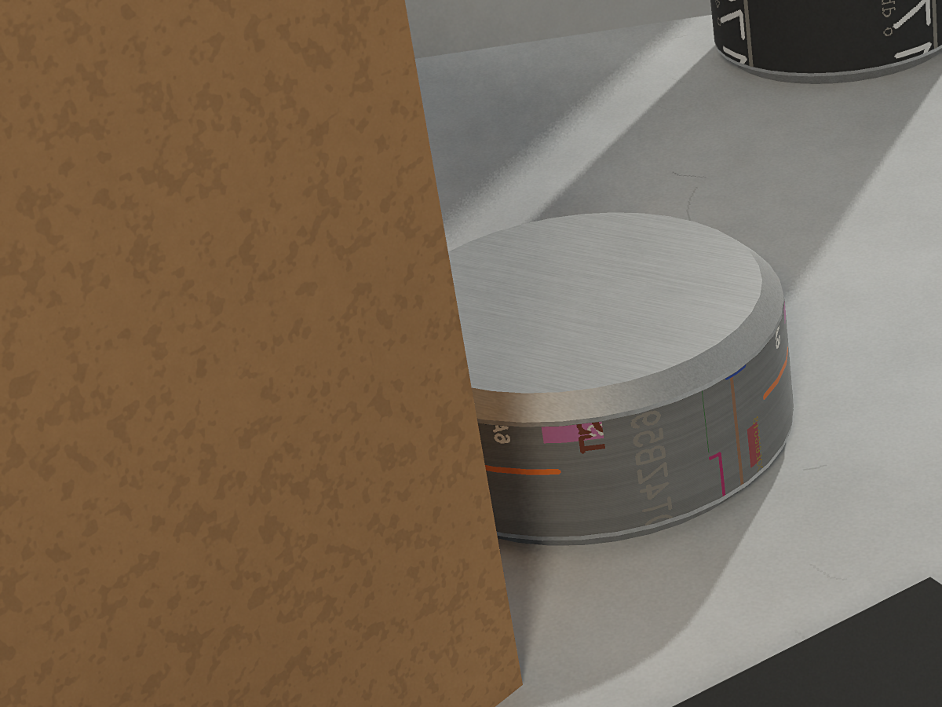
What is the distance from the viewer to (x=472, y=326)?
16.09 inches

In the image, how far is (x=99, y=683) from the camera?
0.290 meters

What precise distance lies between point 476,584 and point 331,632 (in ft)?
0.109

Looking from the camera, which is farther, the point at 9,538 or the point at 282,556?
the point at 282,556

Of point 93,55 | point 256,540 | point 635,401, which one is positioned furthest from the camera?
point 635,401

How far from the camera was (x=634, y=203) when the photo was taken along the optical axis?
1.740ft

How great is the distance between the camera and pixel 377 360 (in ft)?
1.033

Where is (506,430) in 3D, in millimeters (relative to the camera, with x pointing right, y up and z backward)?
(7, -15, -383)

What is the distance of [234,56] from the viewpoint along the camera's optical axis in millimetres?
280

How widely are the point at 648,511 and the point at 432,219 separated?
0.098m

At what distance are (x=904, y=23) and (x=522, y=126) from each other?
112mm

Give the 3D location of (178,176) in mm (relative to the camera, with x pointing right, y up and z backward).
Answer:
(-40, 24, -278)

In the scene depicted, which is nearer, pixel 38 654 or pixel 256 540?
pixel 38 654

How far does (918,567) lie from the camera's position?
37.5 centimetres

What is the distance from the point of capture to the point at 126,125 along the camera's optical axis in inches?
10.61

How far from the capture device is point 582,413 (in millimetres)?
379

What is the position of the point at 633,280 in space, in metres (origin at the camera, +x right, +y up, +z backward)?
(0.033, 0.015, -0.415)

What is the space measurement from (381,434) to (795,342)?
0.527 feet

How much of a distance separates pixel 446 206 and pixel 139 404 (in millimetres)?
271

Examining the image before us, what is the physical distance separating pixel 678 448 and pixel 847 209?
0.476ft

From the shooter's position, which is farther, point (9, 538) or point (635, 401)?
point (635, 401)

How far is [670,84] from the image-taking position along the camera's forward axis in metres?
0.598

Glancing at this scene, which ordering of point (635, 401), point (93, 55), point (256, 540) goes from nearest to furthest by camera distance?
1. point (93, 55)
2. point (256, 540)
3. point (635, 401)
